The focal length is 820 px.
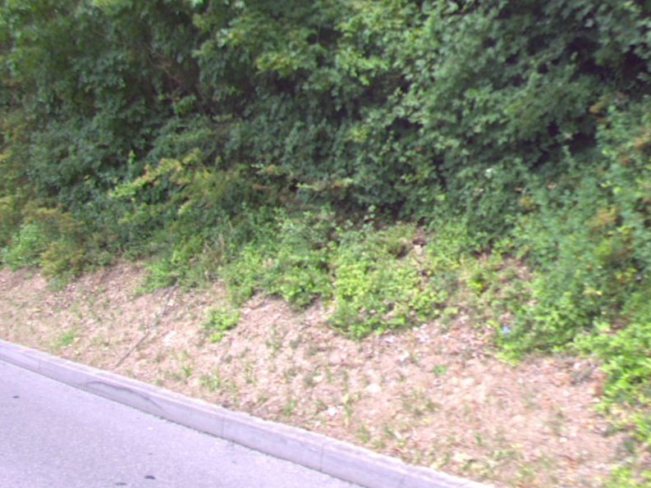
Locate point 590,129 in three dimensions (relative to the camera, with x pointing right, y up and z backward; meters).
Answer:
(1.84, 0.78, -5.48)

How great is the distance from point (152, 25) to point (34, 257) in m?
3.78

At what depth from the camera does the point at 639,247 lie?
4540mm

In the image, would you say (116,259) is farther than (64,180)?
No

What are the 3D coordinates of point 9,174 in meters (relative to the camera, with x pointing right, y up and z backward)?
(-4.18, 0.93, -11.64)

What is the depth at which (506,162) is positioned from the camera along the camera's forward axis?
580cm

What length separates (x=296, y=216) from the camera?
7.17 meters

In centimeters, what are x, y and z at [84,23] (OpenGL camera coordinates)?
(-251, 228, -896)

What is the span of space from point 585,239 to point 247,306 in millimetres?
2901

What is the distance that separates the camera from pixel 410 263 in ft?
19.8

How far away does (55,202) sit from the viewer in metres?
11.1

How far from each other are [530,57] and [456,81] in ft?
1.94

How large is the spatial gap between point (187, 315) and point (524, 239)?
3.07 metres

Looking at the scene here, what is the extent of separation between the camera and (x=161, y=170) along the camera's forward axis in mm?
8715

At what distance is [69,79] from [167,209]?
1782mm

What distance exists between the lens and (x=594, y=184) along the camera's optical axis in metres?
5.20

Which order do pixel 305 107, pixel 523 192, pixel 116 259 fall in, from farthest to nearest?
pixel 116 259
pixel 305 107
pixel 523 192

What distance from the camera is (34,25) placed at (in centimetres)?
914

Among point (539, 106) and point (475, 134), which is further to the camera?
point (475, 134)

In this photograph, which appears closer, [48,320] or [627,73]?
[627,73]

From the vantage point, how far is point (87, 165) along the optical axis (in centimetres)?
973

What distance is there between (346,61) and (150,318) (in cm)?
299

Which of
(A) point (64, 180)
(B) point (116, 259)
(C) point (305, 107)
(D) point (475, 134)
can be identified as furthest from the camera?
(A) point (64, 180)
